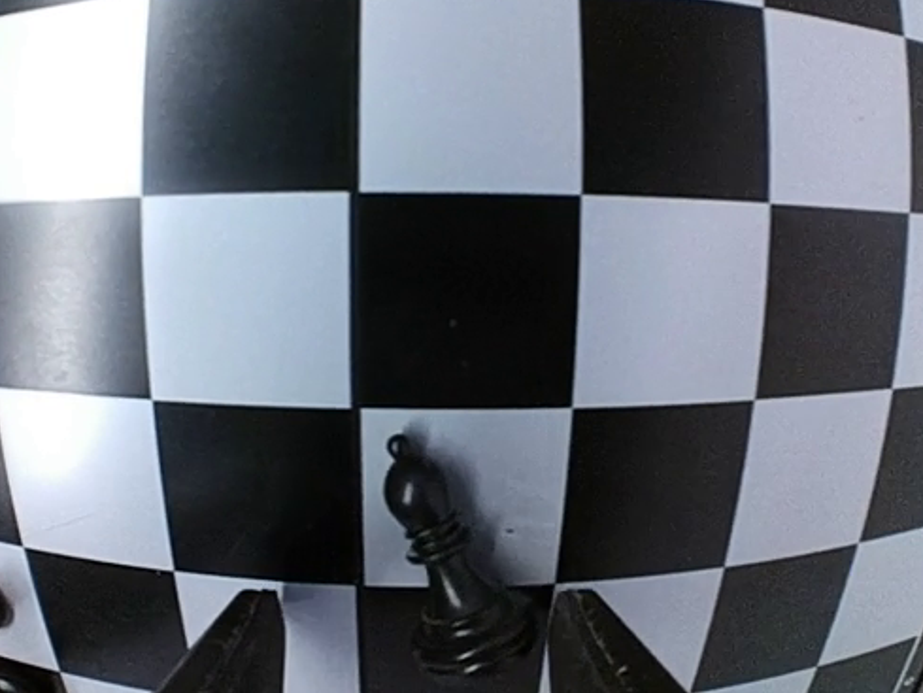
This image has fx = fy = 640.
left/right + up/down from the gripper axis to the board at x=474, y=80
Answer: Right: 0.8 centimetres, up: 7.8 centimetres
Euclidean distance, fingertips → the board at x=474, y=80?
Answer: Approximately 8.4 centimetres
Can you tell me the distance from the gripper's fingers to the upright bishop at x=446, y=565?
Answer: Approximately 1.3 centimetres
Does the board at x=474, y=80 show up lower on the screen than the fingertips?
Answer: No
